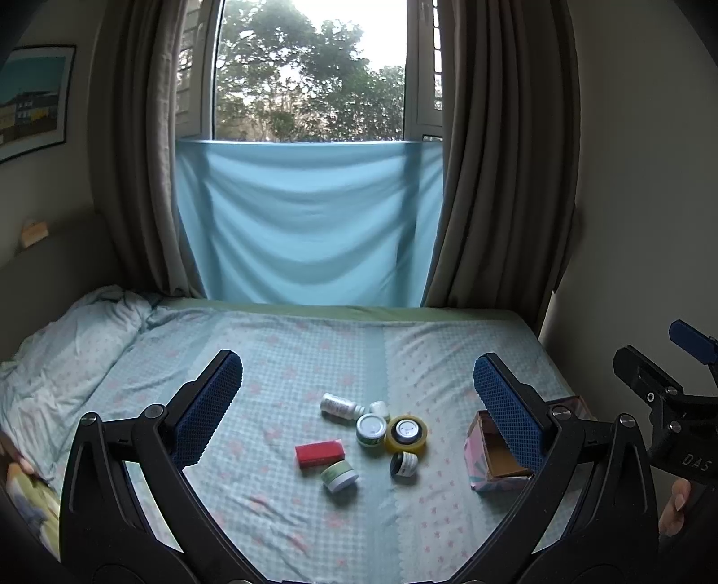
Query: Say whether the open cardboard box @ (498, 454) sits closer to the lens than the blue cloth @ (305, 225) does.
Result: yep
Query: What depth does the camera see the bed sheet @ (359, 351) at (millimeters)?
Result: 849 millimetres
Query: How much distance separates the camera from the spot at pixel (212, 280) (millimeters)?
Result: 1282 millimetres
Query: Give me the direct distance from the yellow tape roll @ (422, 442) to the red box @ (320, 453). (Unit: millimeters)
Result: 227 millimetres
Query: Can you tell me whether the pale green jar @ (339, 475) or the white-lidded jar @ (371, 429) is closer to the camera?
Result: the pale green jar
